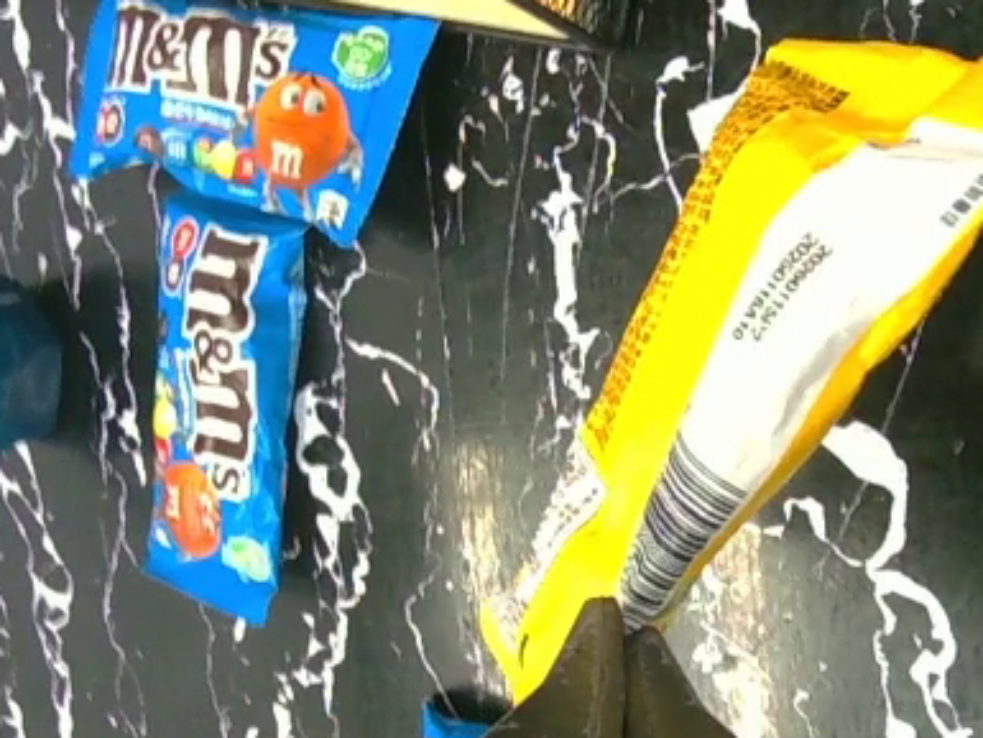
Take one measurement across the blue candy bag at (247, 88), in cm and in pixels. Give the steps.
Physical span ≈ 5.6 cm
Endpoints: (219, 198), (269, 8)
Span in the image = √((269 − 219)² + (198 − 8)²) = 196 px
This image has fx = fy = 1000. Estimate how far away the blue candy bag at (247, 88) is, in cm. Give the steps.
Depth = focal length × physical span ÷ span in the image = 1000 × 5.6 ÷ 196 = 28.6 cm
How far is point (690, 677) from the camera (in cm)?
27.4
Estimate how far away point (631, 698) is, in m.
0.109
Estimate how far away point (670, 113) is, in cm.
25.2
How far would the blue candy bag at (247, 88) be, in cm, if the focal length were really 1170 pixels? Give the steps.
Depth = focal length × physical span ÷ span in the image = 1170 × 5.6 ÷ 196 = 33.4 cm
